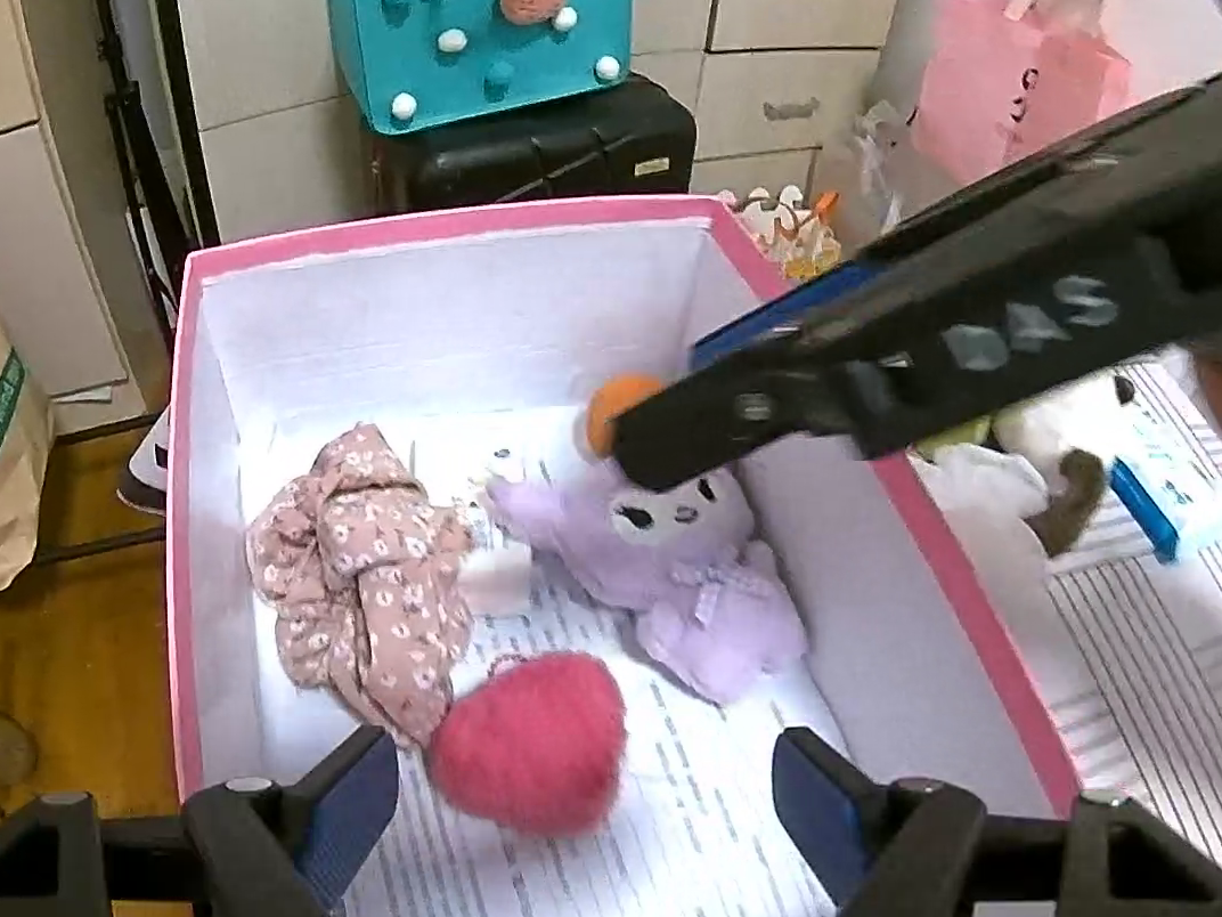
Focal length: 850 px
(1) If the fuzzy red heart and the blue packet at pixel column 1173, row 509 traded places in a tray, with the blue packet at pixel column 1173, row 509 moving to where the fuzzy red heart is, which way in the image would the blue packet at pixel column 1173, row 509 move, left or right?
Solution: left
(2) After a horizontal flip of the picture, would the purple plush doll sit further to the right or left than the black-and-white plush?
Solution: right
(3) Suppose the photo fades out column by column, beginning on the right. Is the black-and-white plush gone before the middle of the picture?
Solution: yes
